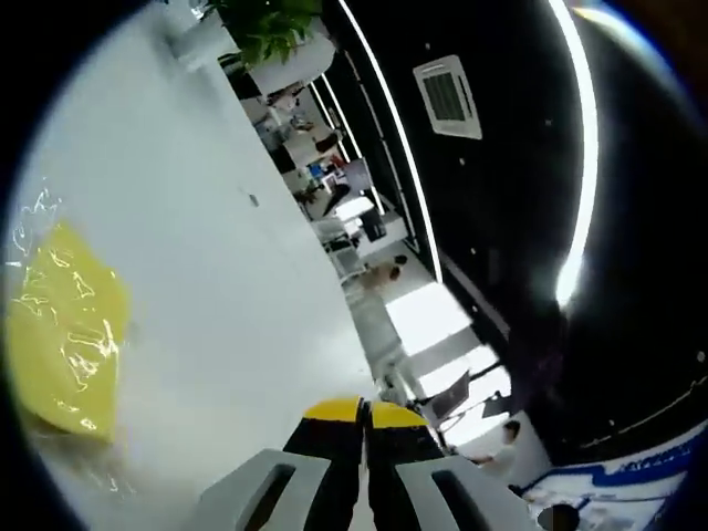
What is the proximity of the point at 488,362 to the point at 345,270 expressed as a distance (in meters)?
3.464

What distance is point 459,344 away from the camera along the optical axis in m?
4.679

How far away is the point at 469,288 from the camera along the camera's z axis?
4.326 meters

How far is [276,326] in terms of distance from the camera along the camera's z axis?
1.052ft

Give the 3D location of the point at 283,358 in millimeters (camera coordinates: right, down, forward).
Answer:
(-112, 95, 297)

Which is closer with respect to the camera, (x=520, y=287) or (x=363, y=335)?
(x=363, y=335)

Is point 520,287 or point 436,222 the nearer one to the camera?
point 520,287

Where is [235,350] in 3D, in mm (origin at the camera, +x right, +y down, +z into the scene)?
(-132, 61, 205)

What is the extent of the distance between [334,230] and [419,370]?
3.306m

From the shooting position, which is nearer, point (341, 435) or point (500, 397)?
point (341, 435)

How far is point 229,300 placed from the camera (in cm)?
23.4

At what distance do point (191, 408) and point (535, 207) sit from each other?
2697 millimetres

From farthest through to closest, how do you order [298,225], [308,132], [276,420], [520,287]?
1. [520,287]
2. [308,132]
3. [298,225]
4. [276,420]

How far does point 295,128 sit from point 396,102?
188.4 centimetres

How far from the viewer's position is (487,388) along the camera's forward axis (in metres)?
3.724

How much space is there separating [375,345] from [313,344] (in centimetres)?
118.4

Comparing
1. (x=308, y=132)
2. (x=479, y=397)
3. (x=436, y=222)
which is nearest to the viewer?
(x=308, y=132)

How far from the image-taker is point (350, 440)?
0.072 m

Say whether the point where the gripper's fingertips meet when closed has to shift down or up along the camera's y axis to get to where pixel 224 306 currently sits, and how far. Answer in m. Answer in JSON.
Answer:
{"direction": "up", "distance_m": 0.032}

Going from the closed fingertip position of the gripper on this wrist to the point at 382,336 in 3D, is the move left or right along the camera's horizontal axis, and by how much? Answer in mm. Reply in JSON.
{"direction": "right", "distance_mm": 115}

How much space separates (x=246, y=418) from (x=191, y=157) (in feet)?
1.151

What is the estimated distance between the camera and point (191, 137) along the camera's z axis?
0.238 metres

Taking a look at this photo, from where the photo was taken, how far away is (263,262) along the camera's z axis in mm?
380

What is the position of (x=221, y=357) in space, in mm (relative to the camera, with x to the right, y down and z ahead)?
(-133, 63, 180)

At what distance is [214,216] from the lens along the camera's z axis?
263 mm

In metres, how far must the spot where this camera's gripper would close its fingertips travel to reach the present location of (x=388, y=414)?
0.039

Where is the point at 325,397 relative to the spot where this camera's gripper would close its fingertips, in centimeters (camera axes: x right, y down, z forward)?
(-6.4, 13.0, 23.4)
